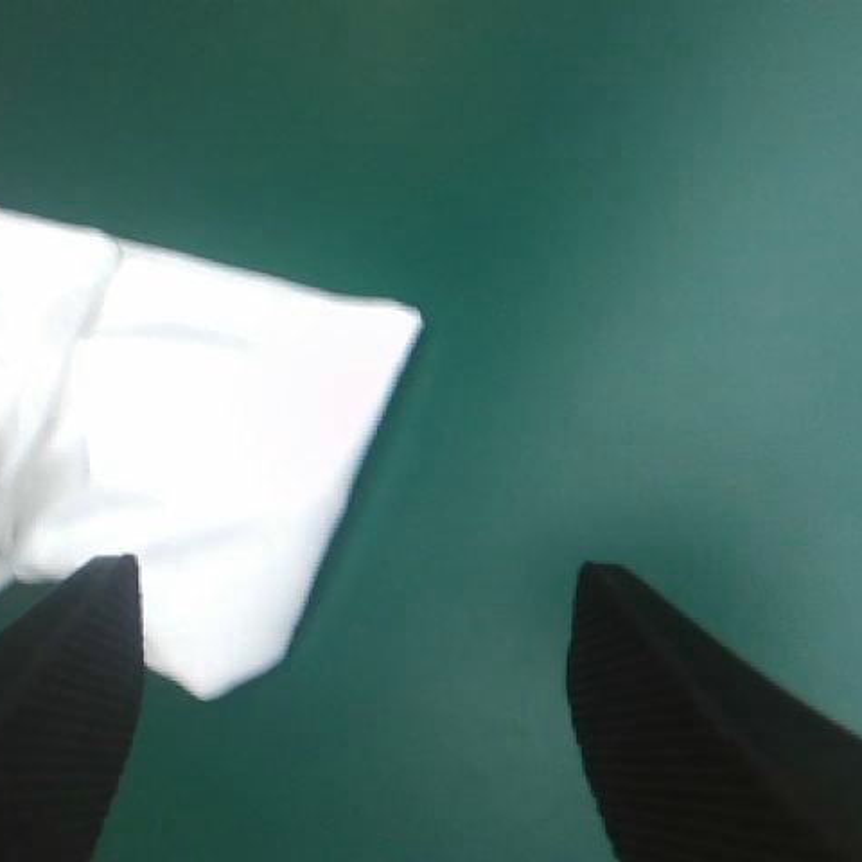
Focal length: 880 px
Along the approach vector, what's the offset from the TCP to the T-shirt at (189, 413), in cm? 21.3 centimeters.
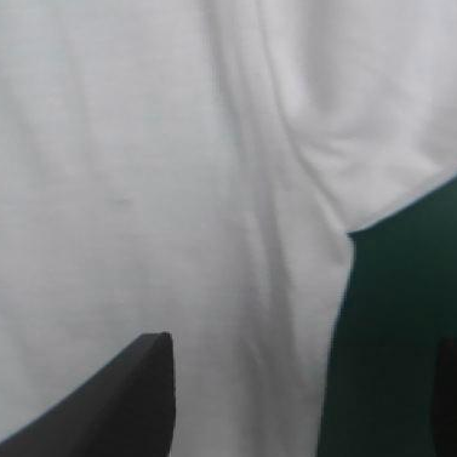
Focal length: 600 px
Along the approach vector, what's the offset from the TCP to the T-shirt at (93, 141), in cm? 3.9 centimeters.
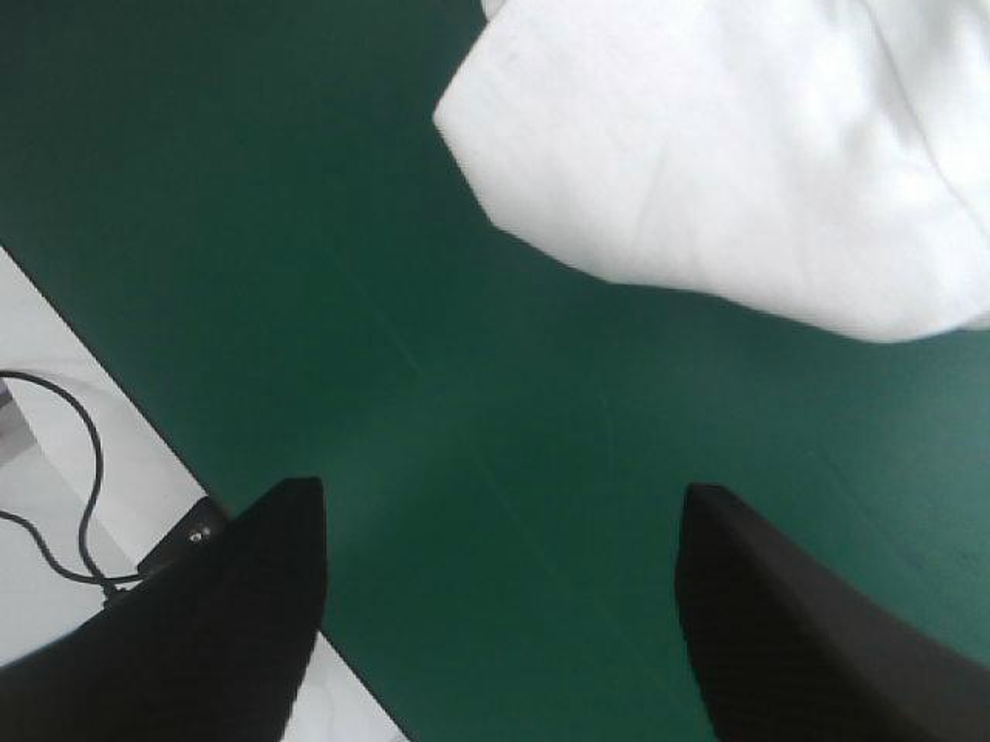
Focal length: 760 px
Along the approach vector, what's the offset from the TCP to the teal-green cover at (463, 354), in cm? 8.3 centimeters.
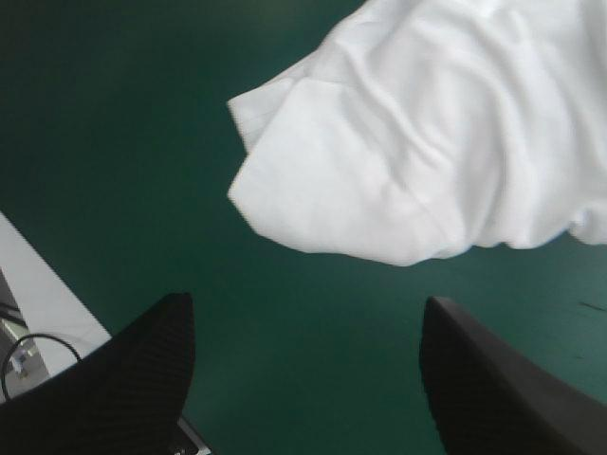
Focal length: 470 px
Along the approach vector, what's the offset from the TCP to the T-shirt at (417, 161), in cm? 11.2 centimeters.
